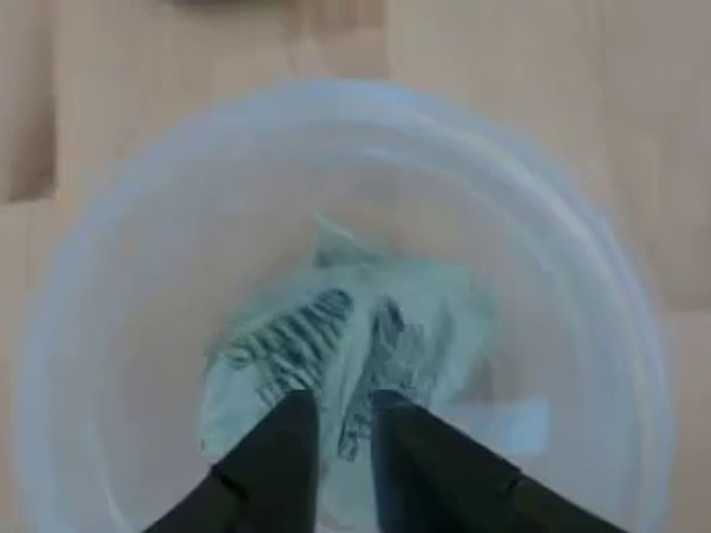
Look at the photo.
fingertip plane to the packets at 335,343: 1 inch.
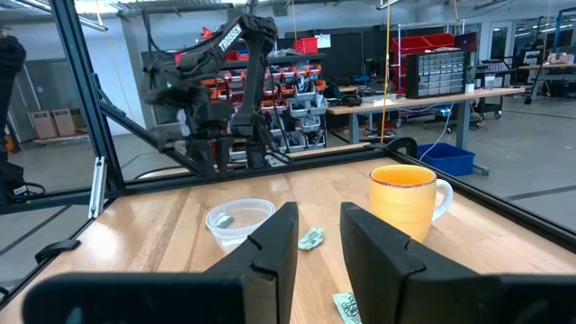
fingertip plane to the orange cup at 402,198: 9 inches.
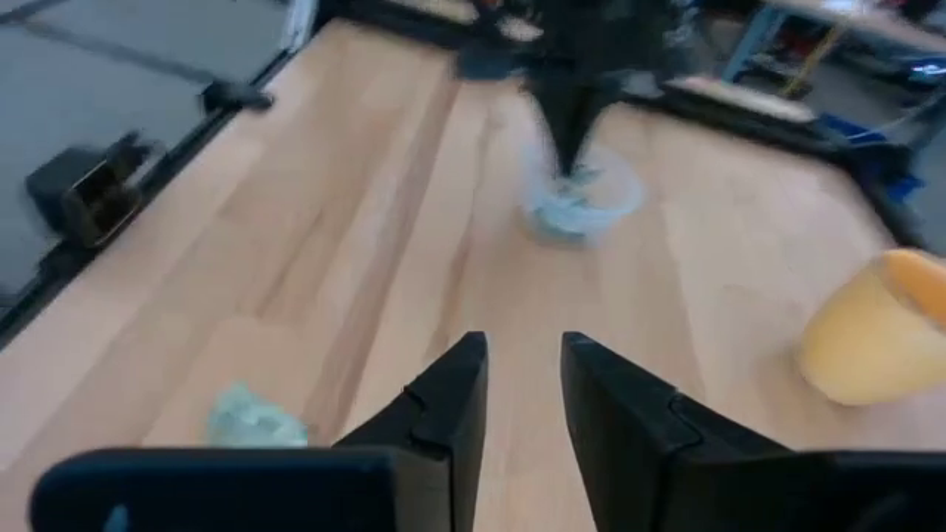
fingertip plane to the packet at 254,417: 5 inches.
